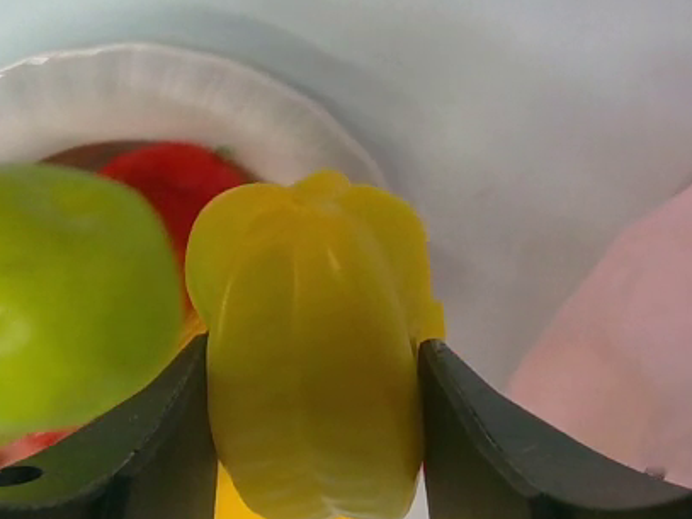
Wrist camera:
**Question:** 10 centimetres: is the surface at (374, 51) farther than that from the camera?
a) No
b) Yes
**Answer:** b

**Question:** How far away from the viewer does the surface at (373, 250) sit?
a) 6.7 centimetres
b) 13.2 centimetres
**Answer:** b

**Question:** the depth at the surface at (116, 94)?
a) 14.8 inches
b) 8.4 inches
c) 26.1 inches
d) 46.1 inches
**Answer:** b

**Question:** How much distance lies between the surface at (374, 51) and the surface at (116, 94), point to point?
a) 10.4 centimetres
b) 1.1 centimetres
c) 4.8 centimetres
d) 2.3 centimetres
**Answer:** a

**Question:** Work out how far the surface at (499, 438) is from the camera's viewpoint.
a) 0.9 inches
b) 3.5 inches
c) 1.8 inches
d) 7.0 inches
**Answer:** b

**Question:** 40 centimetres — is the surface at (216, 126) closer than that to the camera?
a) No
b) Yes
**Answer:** b

